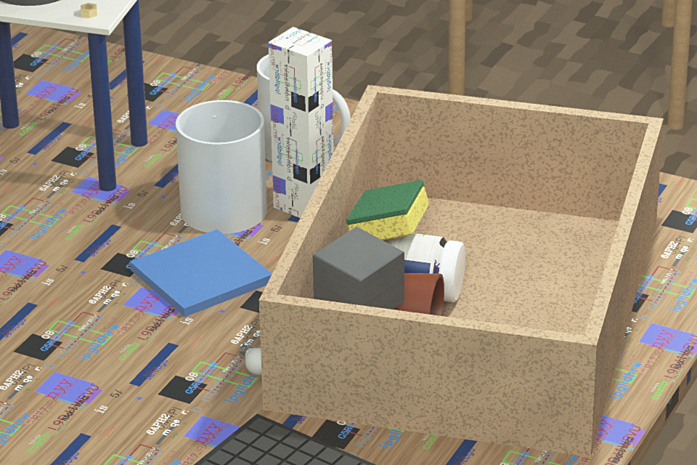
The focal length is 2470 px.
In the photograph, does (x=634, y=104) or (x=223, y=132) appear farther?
(x=634, y=104)

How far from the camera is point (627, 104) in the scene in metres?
4.347

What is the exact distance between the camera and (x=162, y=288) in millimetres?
2395

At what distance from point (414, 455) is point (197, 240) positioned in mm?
401

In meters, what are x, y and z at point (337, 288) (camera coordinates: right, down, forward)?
(-0.010, 0.050, 2.236)

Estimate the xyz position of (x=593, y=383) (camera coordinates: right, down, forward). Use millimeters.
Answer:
(212, 131, 2136)

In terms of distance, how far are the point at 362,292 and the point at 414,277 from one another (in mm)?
94

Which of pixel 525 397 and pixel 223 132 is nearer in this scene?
pixel 525 397

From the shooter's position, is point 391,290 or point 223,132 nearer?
point 391,290

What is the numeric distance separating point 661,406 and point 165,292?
1.619ft

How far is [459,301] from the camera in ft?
7.813

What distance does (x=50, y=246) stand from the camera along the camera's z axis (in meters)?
2.478

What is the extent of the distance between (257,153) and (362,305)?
0.301m

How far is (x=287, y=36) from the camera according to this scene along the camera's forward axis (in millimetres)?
2441

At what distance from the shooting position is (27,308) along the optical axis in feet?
7.827

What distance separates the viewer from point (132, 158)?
8.608 feet

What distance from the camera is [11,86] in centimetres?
265.3

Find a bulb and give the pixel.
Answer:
(252, 358)

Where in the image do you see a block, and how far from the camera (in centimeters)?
(359,272), 221.7 centimeters
